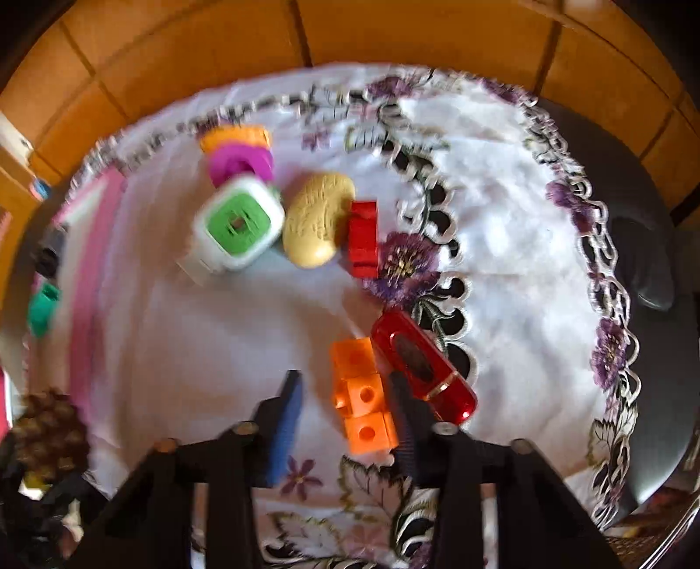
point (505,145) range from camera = 19.5 cm
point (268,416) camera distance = 9.1 cm
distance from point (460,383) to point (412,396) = 4.3 cm
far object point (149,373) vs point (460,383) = Point (149,373)
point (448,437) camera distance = 7.2 cm
